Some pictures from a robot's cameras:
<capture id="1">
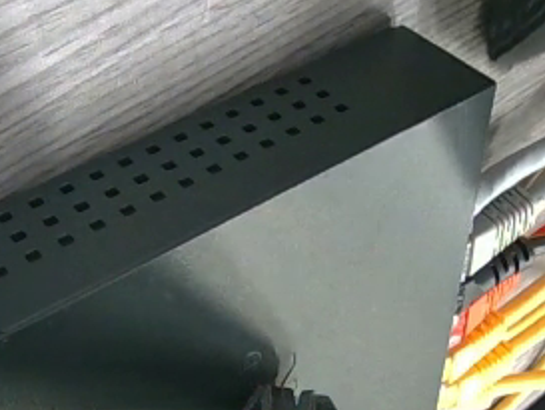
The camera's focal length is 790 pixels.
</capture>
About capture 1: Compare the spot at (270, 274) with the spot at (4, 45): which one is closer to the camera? spot at (4, 45)
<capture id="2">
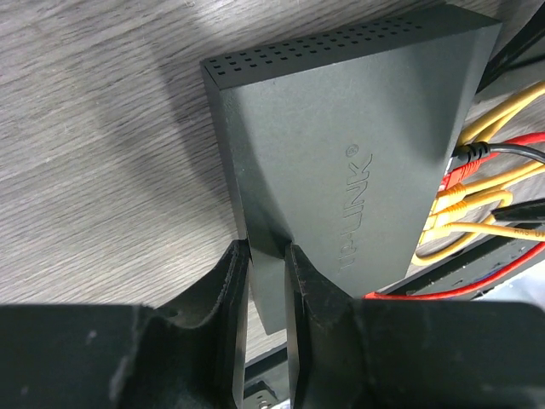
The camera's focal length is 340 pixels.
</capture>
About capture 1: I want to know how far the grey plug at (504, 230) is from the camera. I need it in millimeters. 183
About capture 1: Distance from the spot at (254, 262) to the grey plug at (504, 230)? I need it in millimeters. 83
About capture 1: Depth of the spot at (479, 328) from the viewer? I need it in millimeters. 211
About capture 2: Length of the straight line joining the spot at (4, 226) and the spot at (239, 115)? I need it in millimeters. 94
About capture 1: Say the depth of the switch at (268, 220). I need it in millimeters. 120
